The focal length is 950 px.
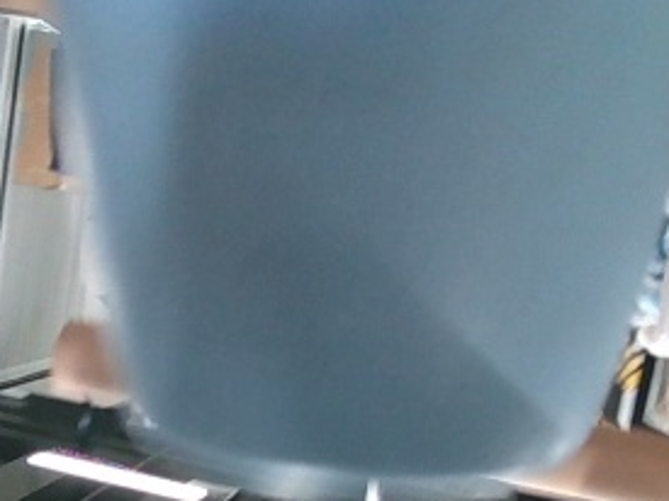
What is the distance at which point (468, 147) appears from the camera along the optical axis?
4.35 inches

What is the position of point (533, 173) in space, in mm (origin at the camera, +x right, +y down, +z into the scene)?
(23, -9, 113)

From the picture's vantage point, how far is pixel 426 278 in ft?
0.365

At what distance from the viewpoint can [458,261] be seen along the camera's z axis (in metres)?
0.112

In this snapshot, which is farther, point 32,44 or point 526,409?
point 32,44

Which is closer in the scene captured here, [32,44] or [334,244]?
[334,244]

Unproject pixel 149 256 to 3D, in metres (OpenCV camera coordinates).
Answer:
(-0.023, 0.001, 0.116)

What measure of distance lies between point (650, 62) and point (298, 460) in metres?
0.064

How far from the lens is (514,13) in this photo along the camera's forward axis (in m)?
0.110

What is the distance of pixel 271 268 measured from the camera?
111 mm

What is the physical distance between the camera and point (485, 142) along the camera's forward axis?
111mm

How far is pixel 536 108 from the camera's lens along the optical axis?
112 mm

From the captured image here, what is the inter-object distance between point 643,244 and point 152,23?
0.217 ft

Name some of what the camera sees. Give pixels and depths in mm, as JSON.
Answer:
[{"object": "cup", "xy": [388, 122], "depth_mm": 109}]

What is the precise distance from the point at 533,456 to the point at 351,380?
0.087ft

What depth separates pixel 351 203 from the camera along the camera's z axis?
110 mm

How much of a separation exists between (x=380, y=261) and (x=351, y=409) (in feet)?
0.059
